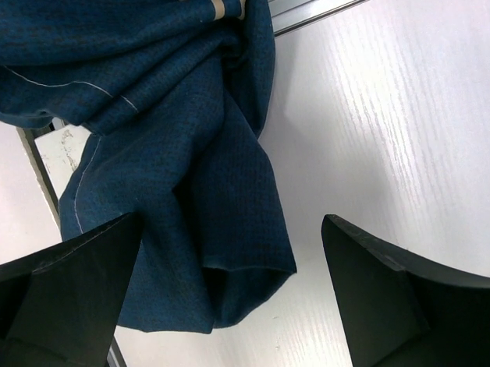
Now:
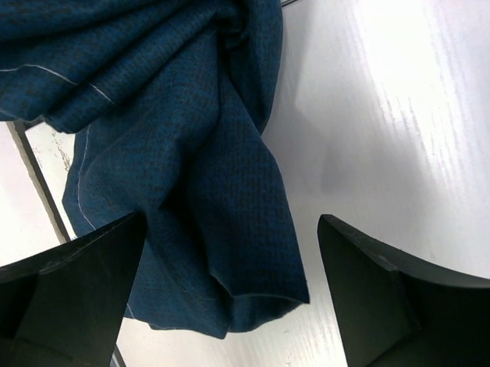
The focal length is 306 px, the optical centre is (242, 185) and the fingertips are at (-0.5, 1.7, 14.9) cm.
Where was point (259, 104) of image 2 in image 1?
[255, 116]
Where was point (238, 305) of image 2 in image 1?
[227, 294]
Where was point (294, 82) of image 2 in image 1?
[282, 99]
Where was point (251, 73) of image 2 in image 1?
[248, 91]
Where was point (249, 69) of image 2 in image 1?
[246, 88]
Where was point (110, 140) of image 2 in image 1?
[124, 143]
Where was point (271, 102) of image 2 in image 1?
[265, 114]
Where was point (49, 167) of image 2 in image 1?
[57, 172]
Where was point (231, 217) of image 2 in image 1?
[231, 201]
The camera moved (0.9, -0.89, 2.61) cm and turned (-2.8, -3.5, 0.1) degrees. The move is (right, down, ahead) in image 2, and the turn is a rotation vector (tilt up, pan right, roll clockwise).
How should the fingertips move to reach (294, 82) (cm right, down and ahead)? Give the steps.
Same point in image 1: (282, 99)
Lens distortion: small
Corrected for the turn = (282, 99) rotated by (2.8, 3.5, -0.1) degrees = (302, 82)
Disparity in x = 302 − 294 = 8 px, too small to triangulate
Depth by eye ≈ 15.3 cm
Right of the camera = (x − centre x) × depth ÷ focal length = (294 − 242) × 15.3 ÷ 306 = 2.6 cm
Down from the camera = (y − centre y) × depth ÷ focal length = (82 − 185) × 15.3 ÷ 306 = -5.2 cm
Offset = (right, down, depth) − fingertips = (2.6, -5.2, 15.3) − (-0.5, 1.7, 14.9) = (3.1, -6.9, 0.4) cm
If I closed now, would that point be between the fingertips? no
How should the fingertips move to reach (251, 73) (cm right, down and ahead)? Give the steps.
Same point in image 1: (248, 91)
Lens distortion: small
Corrected for the turn = (248, 91) rotated by (2.8, 3.5, -0.1) degrees = (267, 74)
Disparity in x = 267 − 251 = 16 px
Pixels from centre = 267 − 242 = 25 px
Depth = (focal length × move right − pixels from centre × move ahead) ÷ disparity = (306 × 0.9 − 25 × 2.61) ÷ 16 = (275.4 − 65.25) ÷ 16 = 210.15 ÷ 16 = 13.1 cm
Right of the camera = (x − centre x) × depth ÷ focal length = (251 − 242) × 13.1 ÷ 306 = 0.4 cm
Down from the camera = (y − centre y) × depth ÷ focal length = (73 − 185) × 13.1 ÷ 306 = -4.8 cm
Offset = (right, down, depth) − fingertips = (0.4, -4.8, 13.1) − (-0.5, 1.7, 14.9) = (0.9, -6.5, -1.8) cm
If I closed now, would that point be between the fingertips? no
